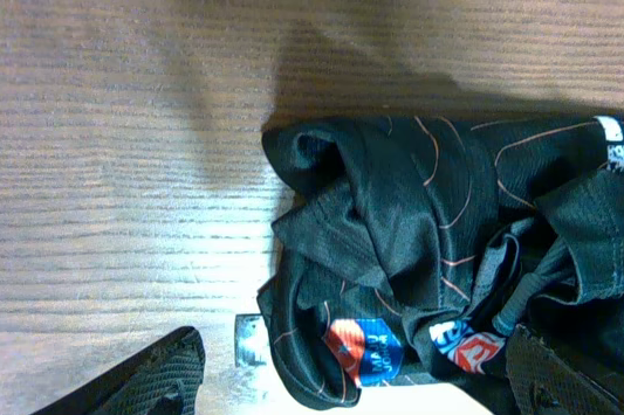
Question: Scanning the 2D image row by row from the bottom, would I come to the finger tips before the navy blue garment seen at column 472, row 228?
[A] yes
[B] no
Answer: A

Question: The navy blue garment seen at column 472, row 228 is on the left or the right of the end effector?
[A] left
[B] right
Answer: B

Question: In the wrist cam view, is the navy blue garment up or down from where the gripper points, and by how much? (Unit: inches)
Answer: 0.3 inches up

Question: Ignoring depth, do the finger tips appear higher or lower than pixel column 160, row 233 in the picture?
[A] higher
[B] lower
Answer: B

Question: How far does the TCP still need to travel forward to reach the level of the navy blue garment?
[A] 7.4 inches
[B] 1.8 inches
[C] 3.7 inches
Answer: B

